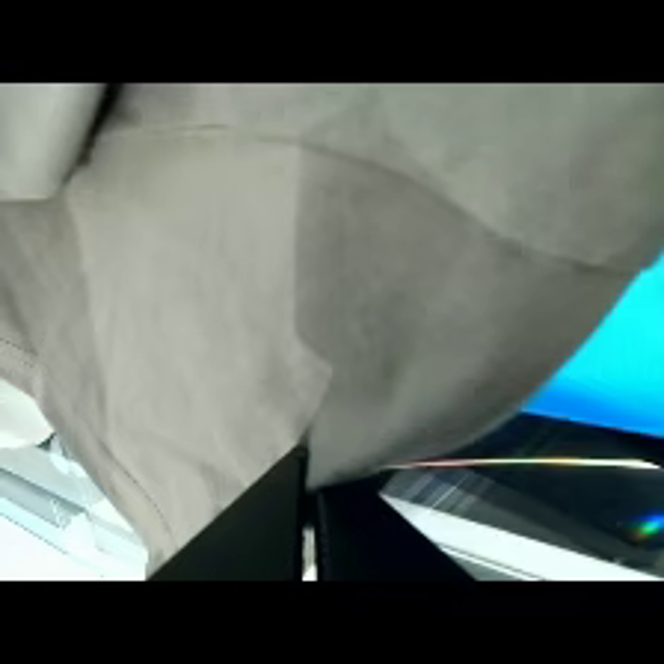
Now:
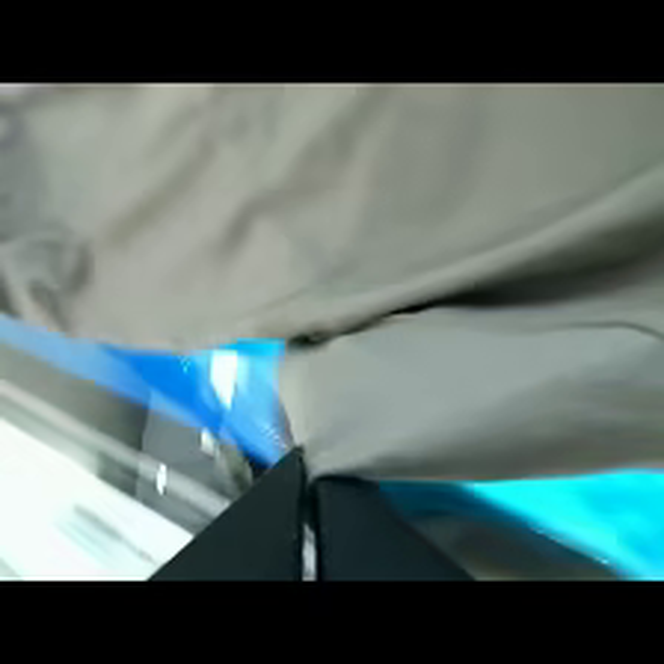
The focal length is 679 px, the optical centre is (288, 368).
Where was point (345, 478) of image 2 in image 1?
on the gripper
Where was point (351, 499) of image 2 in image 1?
on the gripper
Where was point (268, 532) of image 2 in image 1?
on the gripper
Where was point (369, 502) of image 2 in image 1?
on the gripper
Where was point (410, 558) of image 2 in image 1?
on the gripper
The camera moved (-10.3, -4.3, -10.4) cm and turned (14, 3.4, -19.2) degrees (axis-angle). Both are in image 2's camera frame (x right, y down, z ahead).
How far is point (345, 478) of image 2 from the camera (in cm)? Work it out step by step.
In image 1: it moves with the camera, so can't triangulate
Estimated depth ≈ 14.2 cm
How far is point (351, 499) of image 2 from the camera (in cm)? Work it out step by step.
In image 1: it moves with the camera, so can't triangulate
Estimated depth ≈ 13.2 cm
